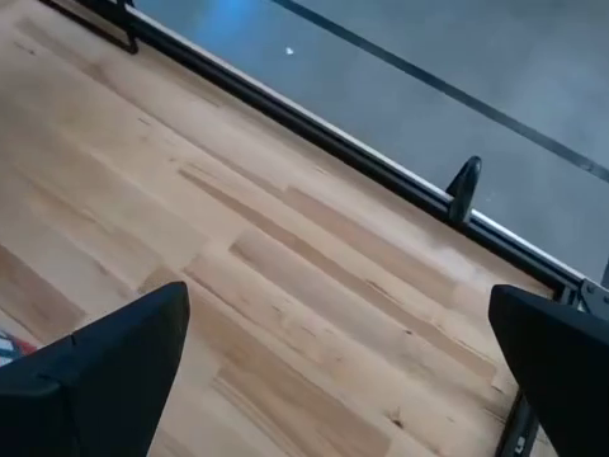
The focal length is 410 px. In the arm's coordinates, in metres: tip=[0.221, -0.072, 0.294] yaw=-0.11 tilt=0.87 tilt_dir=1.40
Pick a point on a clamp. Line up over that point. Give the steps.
Clamp: pixel (464, 189)
Going straight down, the gripper lands at: (298, 410)
Error right in the picture ≈ 0.188 m
Error up in the picture ≈ 0.234 m
Picture right, in the arm's axes = (cos(yaw), sin(yaw)) = (cos(-0.11), sin(-0.11)) = (0.994, -0.110)
Picture up, in the arm's axes = (-sin(yaw), cos(yaw)) = (0.110, 0.994)
Move = error right × picture right + error up × picture up = 0.188 × (0.994, -0.110) + 0.234 × (0.110, 0.994) = (0.213, 0.212) m
Goal = tip + move = (0.221, -0.072) + (0.213, 0.212) = (0.434, 0.140) m
Length of the move = √(0.213² + 0.212²) = 0.301 m
Lined up to begin with (within 0.02 m)? 0.301 ≥ 0.02, so no
